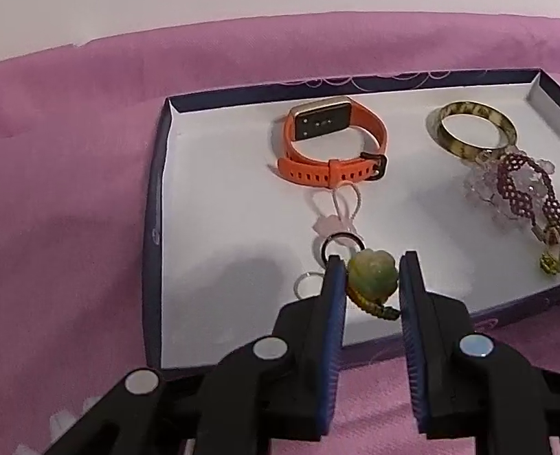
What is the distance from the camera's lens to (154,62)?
32.2 centimetres

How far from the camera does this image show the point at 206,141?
27.8cm

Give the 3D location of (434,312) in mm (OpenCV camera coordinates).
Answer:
(35, 20, 92)

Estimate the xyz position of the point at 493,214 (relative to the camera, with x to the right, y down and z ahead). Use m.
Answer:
(0.125, -0.005, 0.228)

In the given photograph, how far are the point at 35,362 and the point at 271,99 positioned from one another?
22.2 cm

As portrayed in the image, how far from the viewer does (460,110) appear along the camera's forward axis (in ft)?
0.95

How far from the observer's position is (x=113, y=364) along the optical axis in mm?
185

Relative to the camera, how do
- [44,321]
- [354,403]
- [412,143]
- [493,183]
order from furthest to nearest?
[412,143] > [493,183] > [44,321] > [354,403]

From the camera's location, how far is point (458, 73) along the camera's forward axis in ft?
0.92

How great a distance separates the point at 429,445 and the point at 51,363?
178 millimetres

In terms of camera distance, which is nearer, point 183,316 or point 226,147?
point 183,316

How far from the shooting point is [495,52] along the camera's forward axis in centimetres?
34.3

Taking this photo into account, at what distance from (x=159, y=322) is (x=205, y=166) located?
11.8 cm

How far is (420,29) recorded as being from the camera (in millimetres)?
328

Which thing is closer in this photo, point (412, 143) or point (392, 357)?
point (392, 357)

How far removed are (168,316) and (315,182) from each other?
0.11 m

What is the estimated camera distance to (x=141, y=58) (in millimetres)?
319

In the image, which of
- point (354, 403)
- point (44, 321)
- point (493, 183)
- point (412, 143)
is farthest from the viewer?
point (412, 143)

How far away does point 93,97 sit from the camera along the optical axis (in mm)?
329

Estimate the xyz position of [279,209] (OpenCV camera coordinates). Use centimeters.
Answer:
(0.0, -1.0, 24.1)

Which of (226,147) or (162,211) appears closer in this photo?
(162,211)

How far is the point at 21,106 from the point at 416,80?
34.1 centimetres

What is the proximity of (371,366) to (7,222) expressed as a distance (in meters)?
0.24
